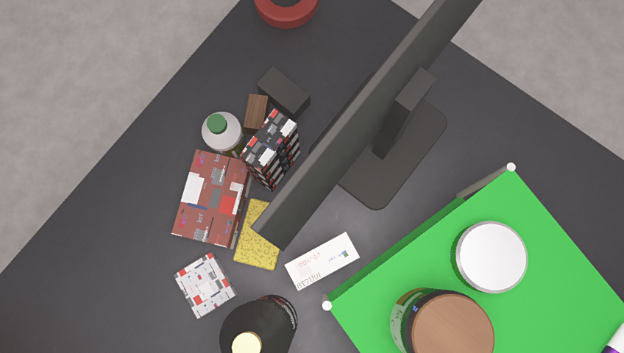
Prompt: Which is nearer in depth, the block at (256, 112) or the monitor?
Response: The monitor.

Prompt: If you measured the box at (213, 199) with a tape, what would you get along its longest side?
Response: 5.7 in.

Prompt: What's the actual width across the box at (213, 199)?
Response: 4.0 in.

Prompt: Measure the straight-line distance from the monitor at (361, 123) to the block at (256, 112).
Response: 15.3 in.

